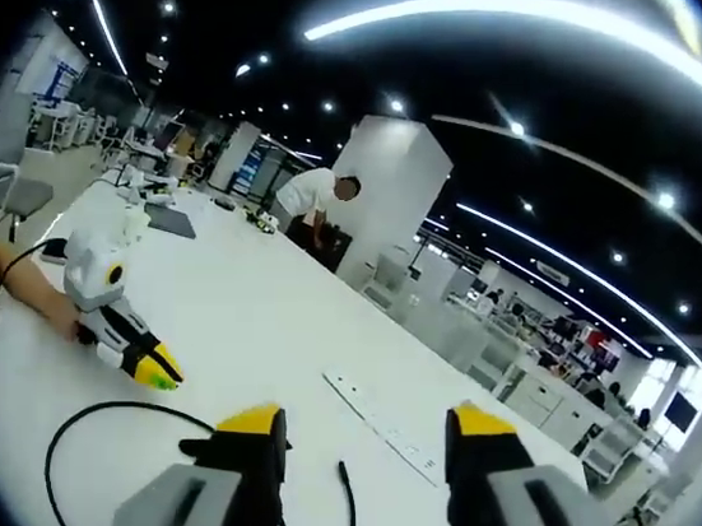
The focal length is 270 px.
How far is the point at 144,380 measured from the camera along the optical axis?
19.2cm

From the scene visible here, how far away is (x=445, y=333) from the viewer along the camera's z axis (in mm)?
1026

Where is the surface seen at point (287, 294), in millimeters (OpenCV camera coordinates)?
(-189, 93, 775)

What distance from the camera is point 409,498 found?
0.250 m

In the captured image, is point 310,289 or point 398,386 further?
point 310,289

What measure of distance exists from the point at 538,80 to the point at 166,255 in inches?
108.58

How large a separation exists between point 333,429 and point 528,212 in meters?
4.627

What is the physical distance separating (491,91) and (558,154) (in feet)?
3.503

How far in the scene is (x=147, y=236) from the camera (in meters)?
0.581

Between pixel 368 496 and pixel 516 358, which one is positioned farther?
pixel 516 358

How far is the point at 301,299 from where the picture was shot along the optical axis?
0.791 m

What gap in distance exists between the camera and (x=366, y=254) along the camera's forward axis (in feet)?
10.587

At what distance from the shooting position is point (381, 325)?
3.165 ft

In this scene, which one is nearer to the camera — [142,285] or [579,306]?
[142,285]

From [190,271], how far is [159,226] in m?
0.269

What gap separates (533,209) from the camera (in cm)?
354.7

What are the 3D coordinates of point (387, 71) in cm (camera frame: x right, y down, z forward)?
(40.5, -228.9, 258.4)

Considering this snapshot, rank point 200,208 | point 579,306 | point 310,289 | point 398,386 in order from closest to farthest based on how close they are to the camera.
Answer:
point 398,386 → point 310,289 → point 200,208 → point 579,306

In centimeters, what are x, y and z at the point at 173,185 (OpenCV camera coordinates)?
(-84.5, -38.2, 104.2)

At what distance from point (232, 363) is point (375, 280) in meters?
2.608

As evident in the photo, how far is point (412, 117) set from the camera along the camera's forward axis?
309.2cm

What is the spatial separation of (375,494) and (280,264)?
90.0 cm

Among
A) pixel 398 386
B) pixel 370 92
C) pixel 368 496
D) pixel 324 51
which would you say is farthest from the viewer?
pixel 370 92
